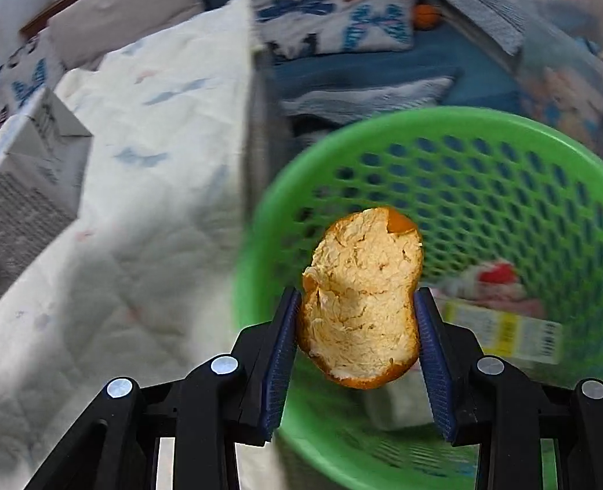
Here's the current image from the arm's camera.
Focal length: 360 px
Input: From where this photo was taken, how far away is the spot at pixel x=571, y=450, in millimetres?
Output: 54 millimetres
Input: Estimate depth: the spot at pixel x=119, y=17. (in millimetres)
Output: 910 millimetres
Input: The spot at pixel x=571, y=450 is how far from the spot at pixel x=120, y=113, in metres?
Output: 0.483 metres
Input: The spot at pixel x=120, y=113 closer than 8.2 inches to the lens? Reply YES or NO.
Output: NO
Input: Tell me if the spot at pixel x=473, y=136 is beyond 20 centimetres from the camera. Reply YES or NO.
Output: YES
